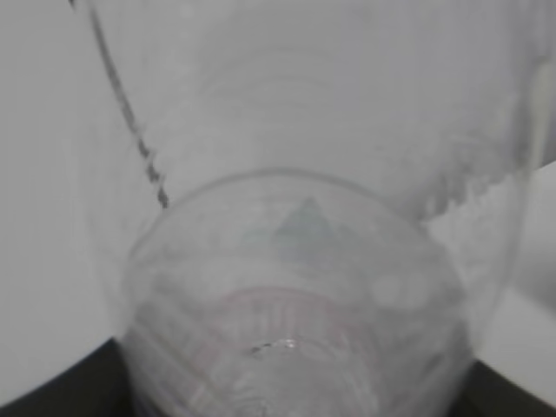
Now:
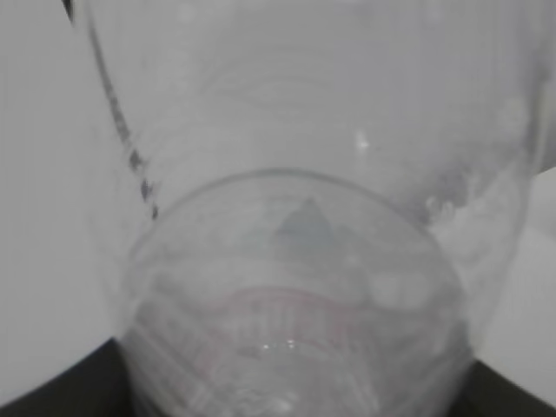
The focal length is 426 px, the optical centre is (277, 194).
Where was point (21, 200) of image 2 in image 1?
[38, 199]
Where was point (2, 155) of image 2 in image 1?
[15, 154]
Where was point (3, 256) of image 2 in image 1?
[23, 258]
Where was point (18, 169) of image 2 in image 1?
[33, 168]
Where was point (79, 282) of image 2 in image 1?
[101, 281]
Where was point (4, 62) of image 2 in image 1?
[12, 55]
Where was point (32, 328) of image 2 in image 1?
[56, 329]
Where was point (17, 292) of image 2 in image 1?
[40, 293]
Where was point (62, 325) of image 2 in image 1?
[86, 324]
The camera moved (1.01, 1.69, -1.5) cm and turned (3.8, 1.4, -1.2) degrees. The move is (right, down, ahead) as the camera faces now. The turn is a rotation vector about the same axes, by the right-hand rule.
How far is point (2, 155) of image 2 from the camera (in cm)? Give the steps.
Match in image 1: (15, 154)
Lens distortion: small
With the camera's turn undone = (15, 154) rotated by (-3.8, -1.4, 1.2) degrees = (2, 176)
Shift in y = 176 - 155 = 21 px
Pixels from centre = 176 - 194 = -18 px
Depth = (focal length * move down - pixels from centre * move ahead) / shift = (426 * 1.69 - (-18) * (-1.5)) / 21 = (719.94 - 27) / 21 = 692.94 / 21 = 33.0 cm
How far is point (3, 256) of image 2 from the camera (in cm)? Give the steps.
Match in image 1: (23, 258)
Lens distortion: small
With the camera's turn undone = (23, 258) rotated by (-3.8, -1.4, 1.2) degrees = (4, 283)
Shift in y = 283 - 256 = 27 px
Pixels from centre = 283 - 194 = 89 px
Depth = (focal length * move down - pixels from centre * move ahead) / shift = (426 * 1.69 - 89 * (-1.5)) / 27 = (719.94 - (-133.5)) / 27 = 853.44 / 27 = 31.6 cm
